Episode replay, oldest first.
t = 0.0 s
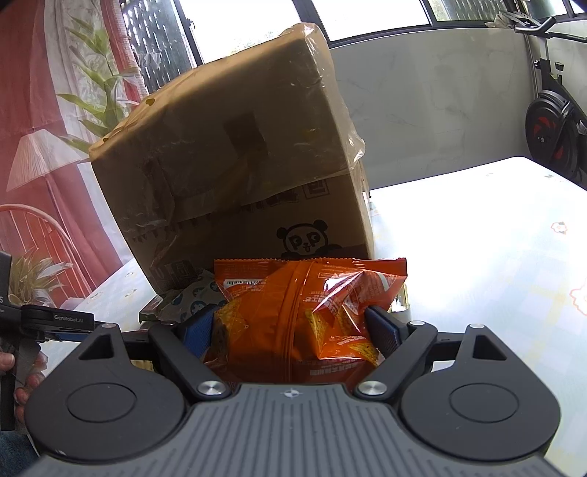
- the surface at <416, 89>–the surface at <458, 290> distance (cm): 147
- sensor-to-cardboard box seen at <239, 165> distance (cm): 22
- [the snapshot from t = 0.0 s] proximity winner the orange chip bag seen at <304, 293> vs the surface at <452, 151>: orange chip bag seen at <304, 293>
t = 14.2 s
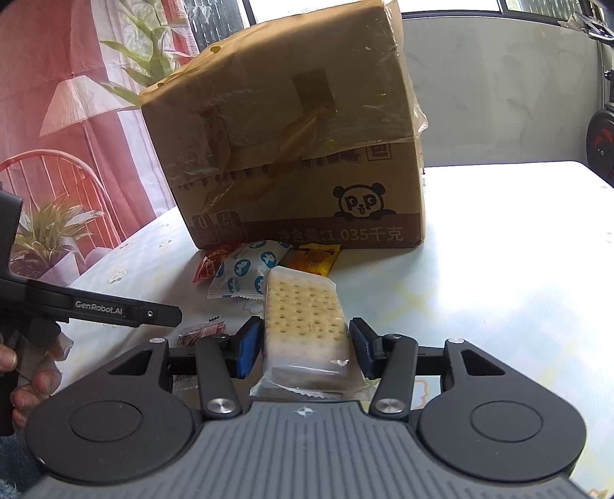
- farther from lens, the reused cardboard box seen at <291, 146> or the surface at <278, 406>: reused cardboard box seen at <291, 146>
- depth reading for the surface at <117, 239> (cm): 59
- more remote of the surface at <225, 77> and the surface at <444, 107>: surface at <444, 107>
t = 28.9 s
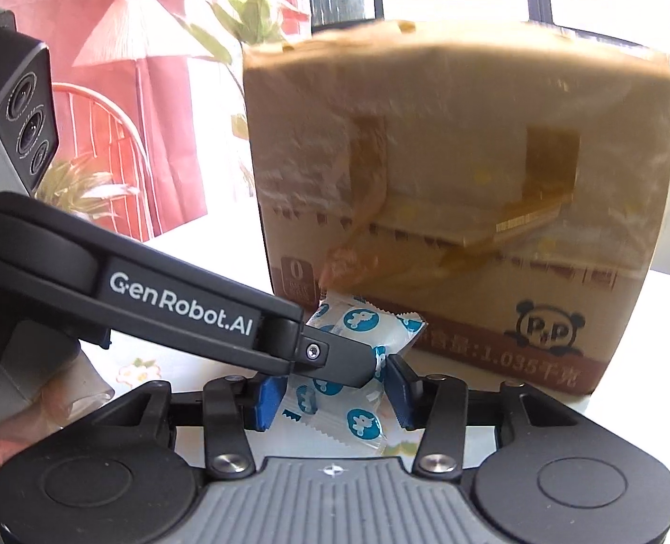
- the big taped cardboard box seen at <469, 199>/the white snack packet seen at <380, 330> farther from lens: big taped cardboard box
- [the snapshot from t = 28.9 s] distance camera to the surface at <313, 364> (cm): 13
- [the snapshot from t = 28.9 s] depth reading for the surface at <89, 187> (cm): 45
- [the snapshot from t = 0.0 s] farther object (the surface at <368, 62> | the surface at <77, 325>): surface at <368, 62>
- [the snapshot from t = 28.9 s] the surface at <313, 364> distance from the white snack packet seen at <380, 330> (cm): 4
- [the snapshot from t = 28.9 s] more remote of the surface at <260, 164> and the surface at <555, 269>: surface at <260, 164>
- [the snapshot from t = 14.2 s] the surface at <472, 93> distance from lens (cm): 113
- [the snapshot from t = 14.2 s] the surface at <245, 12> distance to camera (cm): 128
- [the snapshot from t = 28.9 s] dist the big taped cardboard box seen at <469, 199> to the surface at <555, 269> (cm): 7
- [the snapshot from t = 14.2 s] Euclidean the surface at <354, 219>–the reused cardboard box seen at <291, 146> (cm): 9
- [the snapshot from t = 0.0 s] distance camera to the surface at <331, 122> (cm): 19
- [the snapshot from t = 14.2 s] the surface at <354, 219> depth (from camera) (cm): 26
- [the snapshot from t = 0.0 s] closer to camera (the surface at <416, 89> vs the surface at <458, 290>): surface at <458, 290>
